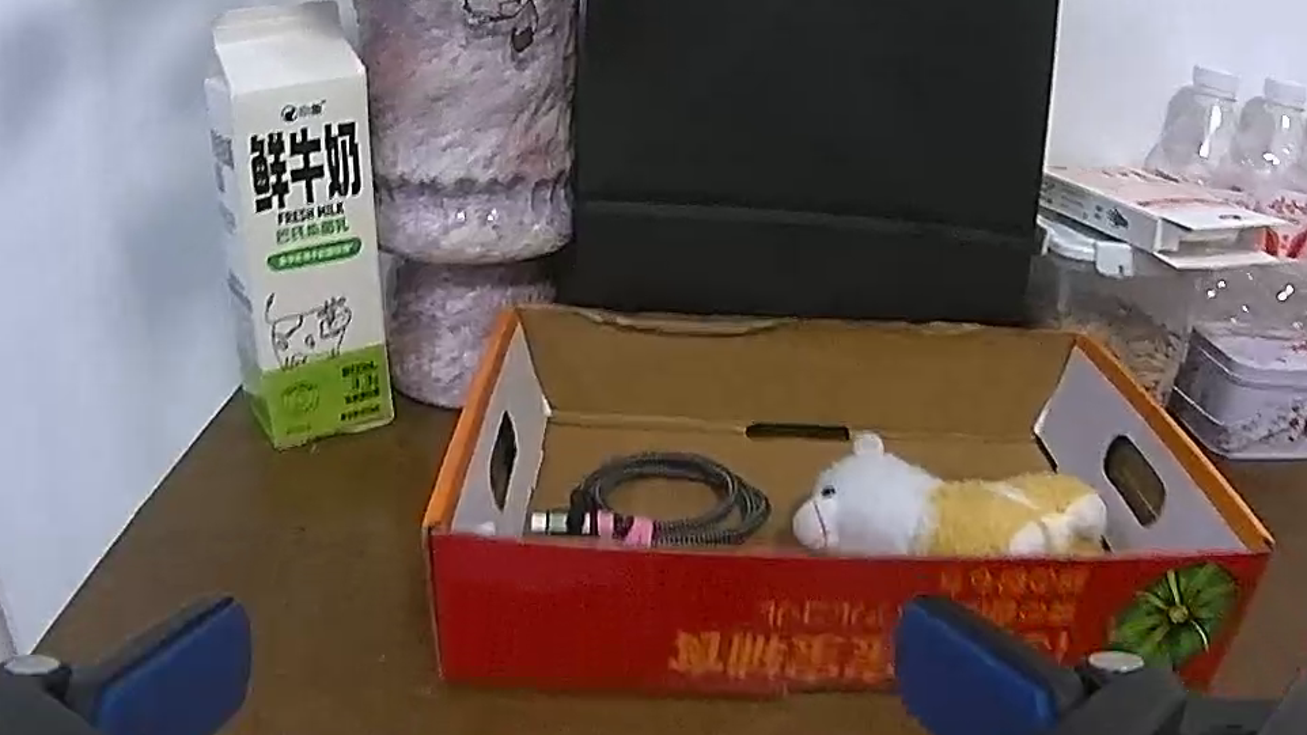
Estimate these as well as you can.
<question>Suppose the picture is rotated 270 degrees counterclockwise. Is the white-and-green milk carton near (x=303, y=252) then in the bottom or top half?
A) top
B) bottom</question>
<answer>A) top</answer>
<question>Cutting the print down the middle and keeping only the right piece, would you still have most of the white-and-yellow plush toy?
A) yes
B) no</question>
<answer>A) yes</answer>
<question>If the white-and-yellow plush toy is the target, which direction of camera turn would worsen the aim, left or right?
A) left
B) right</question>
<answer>A) left</answer>
